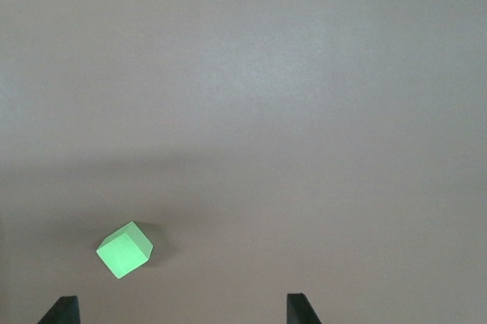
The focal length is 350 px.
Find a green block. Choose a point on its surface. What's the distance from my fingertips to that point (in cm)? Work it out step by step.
Where the fingertips would meet: at (184, 299), depth ≈ 16.4 cm
Green block: at (126, 250), depth ≈ 55.2 cm
Ahead = object depth - fingertip depth = 55.2 - 16.4 = 38.8 cm
Right of the fingertips ≈ -11.8 cm
Down from the fingertips ≈ 6.6 cm
Distance = √(ahead² + right² + down²) = √(38.8² + (-11.8)² + 6.6²) = 41.1 cm
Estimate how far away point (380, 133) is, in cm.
58.1
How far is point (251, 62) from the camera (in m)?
0.562
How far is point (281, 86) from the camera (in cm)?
56.8
